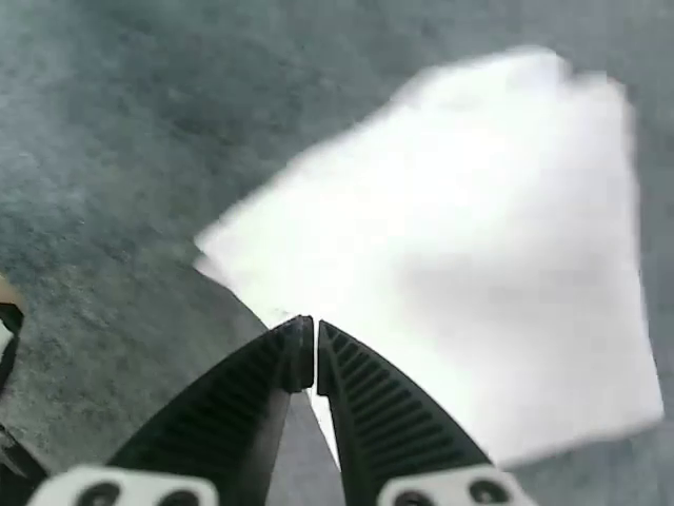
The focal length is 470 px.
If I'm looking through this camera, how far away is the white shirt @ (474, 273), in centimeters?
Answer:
20.3 cm.
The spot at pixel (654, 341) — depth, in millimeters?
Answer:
218 mm.
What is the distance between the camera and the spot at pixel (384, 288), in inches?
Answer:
8.1 in.
